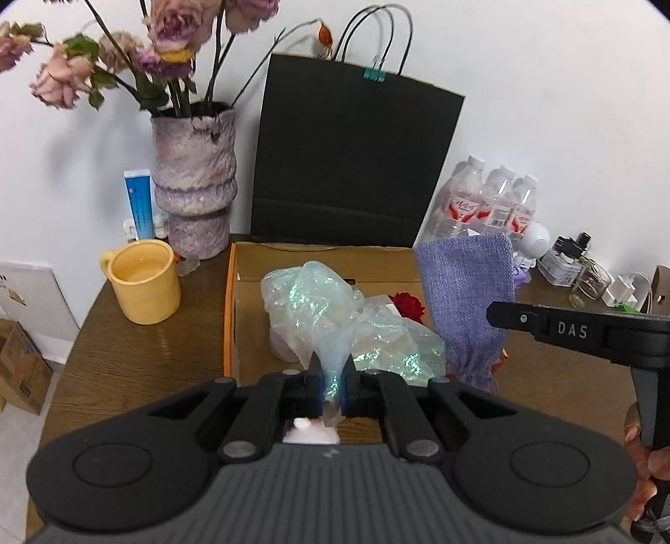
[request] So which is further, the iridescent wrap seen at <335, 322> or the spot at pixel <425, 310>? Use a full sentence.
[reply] Of the iridescent wrap seen at <335, 322> and the spot at pixel <425, 310>, the camera is farther from the spot at pixel <425, 310>.
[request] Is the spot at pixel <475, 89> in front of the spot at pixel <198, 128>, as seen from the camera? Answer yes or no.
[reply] no
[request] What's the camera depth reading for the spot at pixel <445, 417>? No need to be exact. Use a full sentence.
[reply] The spot at pixel <445, 417> is at a depth of 8 centimeters.
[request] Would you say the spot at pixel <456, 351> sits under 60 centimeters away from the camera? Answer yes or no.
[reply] yes
